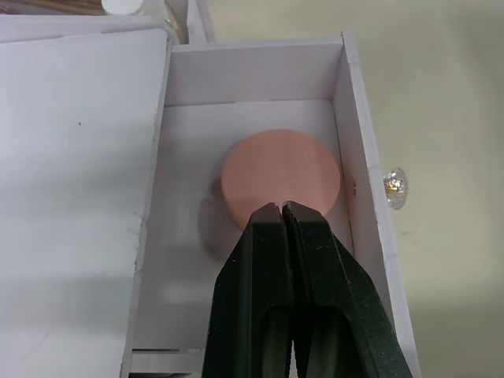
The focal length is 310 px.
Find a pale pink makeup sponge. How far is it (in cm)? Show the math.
Position in the image: (277, 165)
Endpoints: (222, 185), (337, 166)
Apparent size = sqrt((337 - 222)^2 + (185 - 166)^2) = 117 px
Real size: about 5.5 cm
Depth = focal length * real size / apparent size = 310 * 5.5 / 117 = 14.6 cm
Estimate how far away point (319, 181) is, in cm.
14.3
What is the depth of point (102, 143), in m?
0.135
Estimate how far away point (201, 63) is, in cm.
15.9
